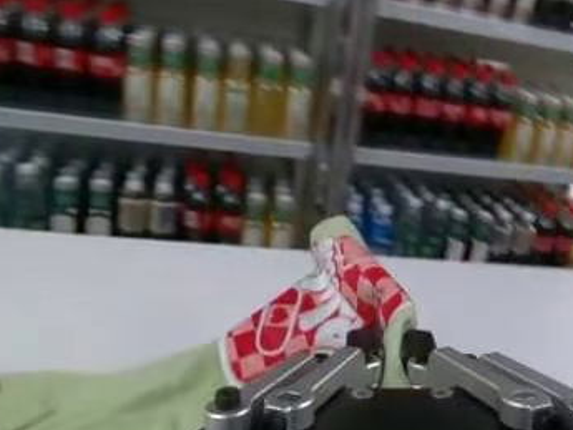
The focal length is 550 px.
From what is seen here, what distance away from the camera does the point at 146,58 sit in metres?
1.273

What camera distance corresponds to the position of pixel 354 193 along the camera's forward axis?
151.8cm

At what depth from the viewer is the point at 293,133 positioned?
1.353 metres

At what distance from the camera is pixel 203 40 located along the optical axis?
1306 mm

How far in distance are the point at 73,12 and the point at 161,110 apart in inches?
10.59

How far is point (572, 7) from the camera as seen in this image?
1363 mm

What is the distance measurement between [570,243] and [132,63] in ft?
4.198

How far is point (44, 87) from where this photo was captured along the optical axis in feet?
4.180

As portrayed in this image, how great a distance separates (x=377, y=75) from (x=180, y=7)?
0.586m

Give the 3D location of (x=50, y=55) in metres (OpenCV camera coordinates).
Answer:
(-0.501, -0.343, 1.242)

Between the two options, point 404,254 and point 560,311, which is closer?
point 560,311

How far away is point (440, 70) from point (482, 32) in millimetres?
146

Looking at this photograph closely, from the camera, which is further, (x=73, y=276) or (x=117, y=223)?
(x=117, y=223)

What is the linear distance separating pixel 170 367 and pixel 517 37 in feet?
4.415

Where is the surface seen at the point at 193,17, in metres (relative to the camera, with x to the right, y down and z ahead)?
(-0.250, -0.542, 1.537)

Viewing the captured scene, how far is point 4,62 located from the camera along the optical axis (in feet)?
4.055

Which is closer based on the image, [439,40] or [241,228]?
[241,228]

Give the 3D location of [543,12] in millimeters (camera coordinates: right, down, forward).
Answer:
(685, -540, 1371)

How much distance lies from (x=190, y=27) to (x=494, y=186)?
1031mm

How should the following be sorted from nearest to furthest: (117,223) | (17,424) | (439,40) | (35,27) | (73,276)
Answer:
(17,424), (73,276), (35,27), (117,223), (439,40)

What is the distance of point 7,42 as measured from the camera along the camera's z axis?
4.024 feet

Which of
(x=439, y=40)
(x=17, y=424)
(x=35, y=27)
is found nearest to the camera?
(x=17, y=424)

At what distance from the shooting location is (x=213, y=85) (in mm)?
1300
